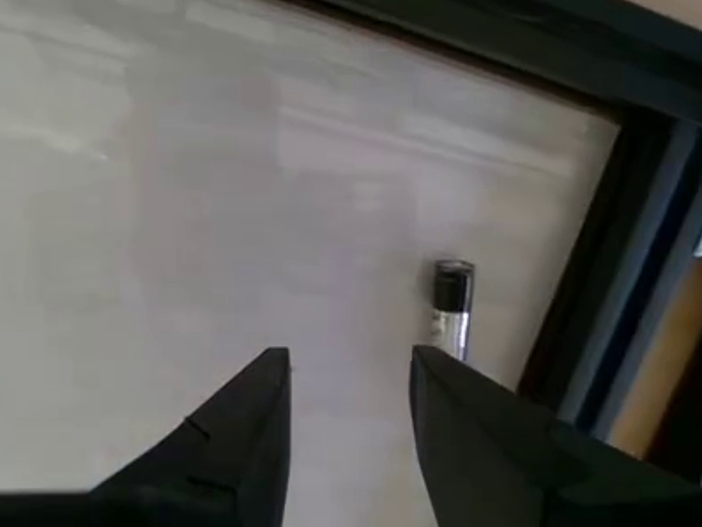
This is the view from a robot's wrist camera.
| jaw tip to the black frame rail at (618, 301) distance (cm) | 9 |
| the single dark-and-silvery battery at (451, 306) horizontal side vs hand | right |
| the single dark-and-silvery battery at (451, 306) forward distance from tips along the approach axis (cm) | 5 |
